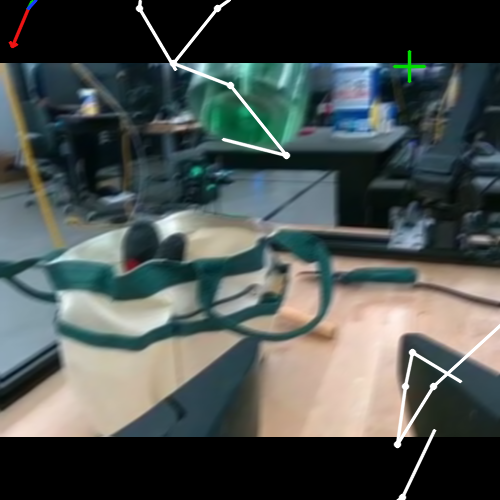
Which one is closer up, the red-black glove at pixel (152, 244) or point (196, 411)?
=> Point (196, 411)
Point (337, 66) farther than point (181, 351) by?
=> 30.3 inches
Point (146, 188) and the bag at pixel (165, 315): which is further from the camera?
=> Point (146, 188)
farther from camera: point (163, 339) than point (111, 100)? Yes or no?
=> No
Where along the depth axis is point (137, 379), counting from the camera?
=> 13.0 inches
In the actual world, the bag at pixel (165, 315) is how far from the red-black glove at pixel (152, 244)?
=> 3.1 inches
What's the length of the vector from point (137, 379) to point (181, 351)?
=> 1.4 inches
